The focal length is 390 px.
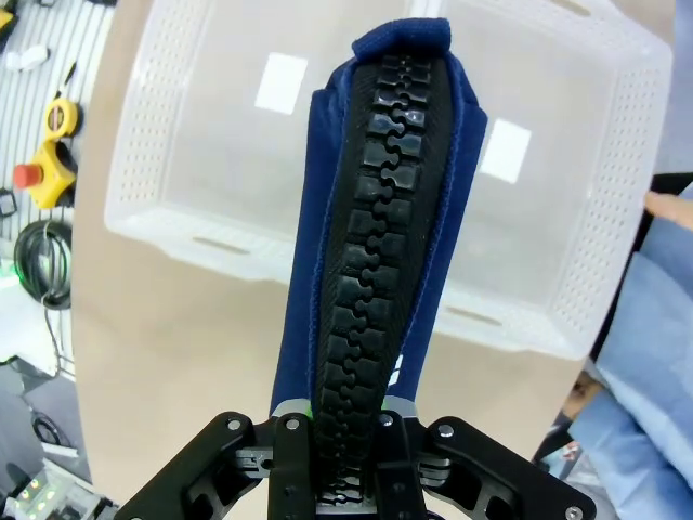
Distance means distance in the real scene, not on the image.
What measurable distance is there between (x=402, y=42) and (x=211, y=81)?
0.975 feet

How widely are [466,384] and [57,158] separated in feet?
2.031

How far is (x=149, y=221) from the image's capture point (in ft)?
1.036

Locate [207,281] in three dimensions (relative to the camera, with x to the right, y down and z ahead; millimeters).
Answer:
(-139, 14, 376)

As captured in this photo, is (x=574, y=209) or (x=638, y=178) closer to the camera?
(x=638, y=178)

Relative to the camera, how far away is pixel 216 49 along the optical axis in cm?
31.6

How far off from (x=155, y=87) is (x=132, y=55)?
3.58 inches

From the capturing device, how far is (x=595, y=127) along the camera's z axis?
30.3cm

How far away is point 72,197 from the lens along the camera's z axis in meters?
0.486

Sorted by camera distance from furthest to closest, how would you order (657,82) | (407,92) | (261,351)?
(261,351)
(657,82)
(407,92)

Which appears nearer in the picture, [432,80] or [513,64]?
[432,80]

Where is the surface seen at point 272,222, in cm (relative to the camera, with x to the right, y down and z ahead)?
(-6.8, -4.1, 35.3)

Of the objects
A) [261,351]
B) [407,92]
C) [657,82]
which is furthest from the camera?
[261,351]

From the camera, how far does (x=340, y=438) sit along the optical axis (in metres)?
0.099

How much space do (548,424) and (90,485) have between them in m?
2.400

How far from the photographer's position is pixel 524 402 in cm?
38.3

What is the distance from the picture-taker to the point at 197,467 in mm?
93

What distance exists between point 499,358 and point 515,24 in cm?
32.5

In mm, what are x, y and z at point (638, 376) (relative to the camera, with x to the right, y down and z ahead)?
(333, 124, 350)

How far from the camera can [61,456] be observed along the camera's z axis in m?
1.646

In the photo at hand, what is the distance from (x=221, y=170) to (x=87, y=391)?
36.2 cm

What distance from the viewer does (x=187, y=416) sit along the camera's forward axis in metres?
0.424

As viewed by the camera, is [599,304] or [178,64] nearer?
[599,304]
